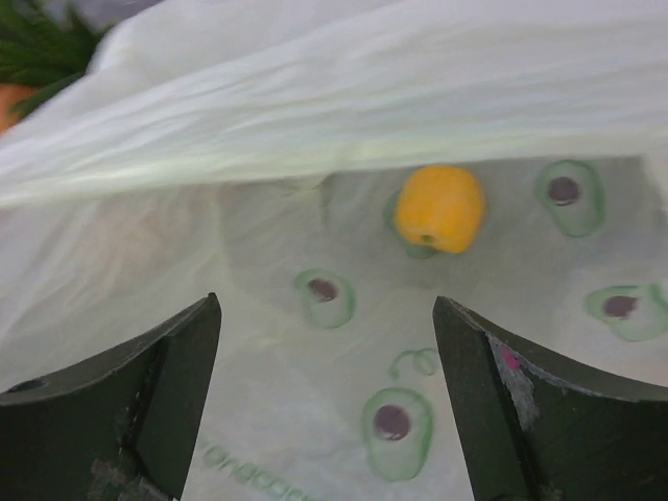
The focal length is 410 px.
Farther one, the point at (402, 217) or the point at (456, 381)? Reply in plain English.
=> the point at (402, 217)
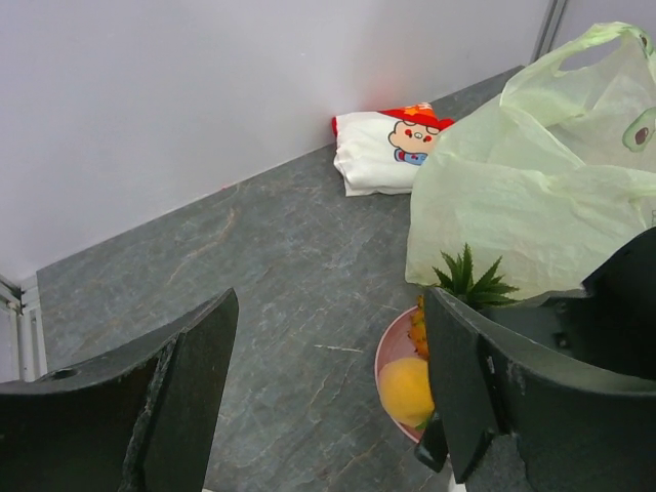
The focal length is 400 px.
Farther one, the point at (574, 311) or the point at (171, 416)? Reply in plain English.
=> the point at (574, 311)
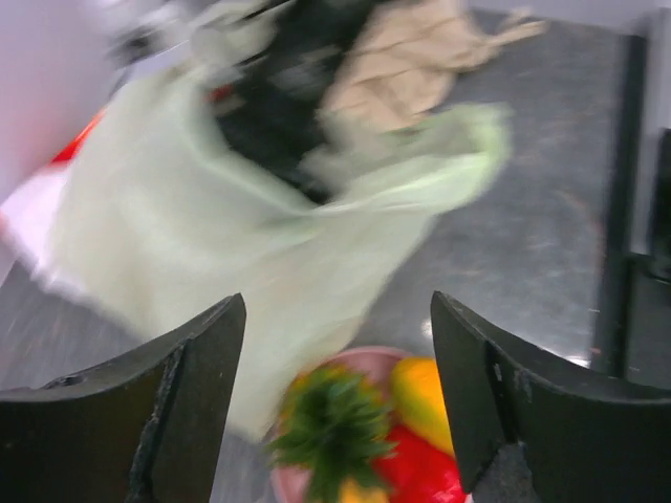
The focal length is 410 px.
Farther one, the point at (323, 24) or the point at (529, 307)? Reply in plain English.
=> the point at (529, 307)
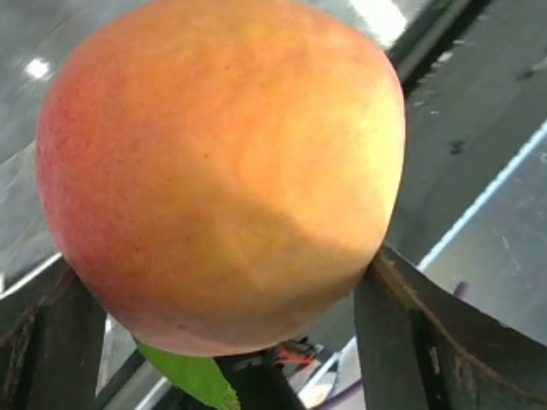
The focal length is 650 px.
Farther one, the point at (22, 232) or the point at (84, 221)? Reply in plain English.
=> the point at (22, 232)
